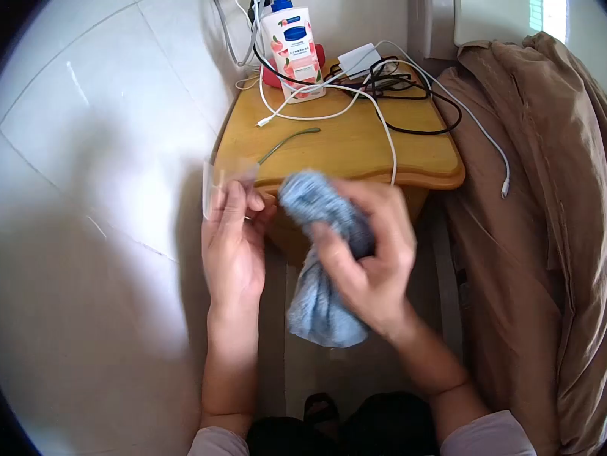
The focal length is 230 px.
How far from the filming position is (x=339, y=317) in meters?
0.221

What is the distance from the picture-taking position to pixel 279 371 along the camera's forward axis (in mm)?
639

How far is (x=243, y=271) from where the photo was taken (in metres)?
0.218

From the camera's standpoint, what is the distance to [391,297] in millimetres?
186

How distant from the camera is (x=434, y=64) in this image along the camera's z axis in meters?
0.336

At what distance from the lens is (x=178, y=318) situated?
0.267m

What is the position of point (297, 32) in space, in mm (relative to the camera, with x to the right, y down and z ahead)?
(-16, -282, 249)

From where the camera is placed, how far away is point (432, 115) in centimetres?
30.7

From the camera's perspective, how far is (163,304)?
24.4 cm

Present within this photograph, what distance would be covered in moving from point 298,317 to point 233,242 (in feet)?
0.344

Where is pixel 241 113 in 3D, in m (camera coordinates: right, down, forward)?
(-0.125, -0.224, 0.407)

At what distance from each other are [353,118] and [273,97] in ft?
0.669

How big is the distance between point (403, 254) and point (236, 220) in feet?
0.515

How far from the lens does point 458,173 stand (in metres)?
0.263

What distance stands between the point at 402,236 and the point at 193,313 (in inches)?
11.15

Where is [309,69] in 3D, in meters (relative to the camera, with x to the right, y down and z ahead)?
(0.005, -0.257, 0.315)

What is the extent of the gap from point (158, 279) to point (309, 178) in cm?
21.8
